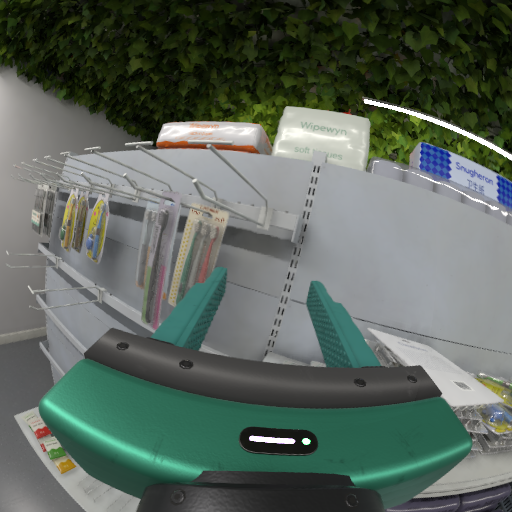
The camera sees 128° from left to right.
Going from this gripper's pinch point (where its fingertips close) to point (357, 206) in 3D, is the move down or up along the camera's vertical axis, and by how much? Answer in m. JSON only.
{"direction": "up", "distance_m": 0.131}

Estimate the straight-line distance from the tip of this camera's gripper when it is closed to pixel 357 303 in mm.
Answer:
314

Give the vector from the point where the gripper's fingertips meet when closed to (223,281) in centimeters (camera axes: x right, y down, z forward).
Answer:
(-3.7, -0.7, -2.2)

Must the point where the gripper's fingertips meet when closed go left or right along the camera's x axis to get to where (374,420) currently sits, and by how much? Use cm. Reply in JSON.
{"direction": "right", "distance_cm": 2.3}

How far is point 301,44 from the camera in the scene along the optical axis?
32.04 inches

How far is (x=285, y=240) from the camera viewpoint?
19.17 inches

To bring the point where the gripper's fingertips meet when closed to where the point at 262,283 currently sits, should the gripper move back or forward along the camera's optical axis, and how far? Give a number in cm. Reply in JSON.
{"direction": "forward", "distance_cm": 29.5}

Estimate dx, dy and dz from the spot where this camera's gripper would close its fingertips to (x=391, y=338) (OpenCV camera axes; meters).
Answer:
(0.234, 0.121, 0.140)

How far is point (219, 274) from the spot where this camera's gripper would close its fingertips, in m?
0.05

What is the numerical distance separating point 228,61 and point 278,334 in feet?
5.10

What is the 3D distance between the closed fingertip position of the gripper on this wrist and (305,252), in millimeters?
285

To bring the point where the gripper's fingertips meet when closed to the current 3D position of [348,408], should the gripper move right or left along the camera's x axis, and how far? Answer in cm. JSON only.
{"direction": "right", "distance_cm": 1.7}

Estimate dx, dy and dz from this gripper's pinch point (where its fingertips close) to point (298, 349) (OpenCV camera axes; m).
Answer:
(0.083, 0.179, 0.268)

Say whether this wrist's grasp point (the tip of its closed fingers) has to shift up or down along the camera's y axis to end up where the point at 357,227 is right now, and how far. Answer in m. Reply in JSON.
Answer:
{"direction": "up", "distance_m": 0.086}

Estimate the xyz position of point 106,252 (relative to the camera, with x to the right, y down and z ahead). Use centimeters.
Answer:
(-51.0, -1.2, 67.1)

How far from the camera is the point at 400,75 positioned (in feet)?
2.49

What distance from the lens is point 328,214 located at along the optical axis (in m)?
0.46

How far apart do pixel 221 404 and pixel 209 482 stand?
24 mm

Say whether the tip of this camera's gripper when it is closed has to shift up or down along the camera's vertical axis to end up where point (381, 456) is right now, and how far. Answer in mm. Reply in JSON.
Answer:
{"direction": "down", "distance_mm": 22}

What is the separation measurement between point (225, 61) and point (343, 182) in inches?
51.44
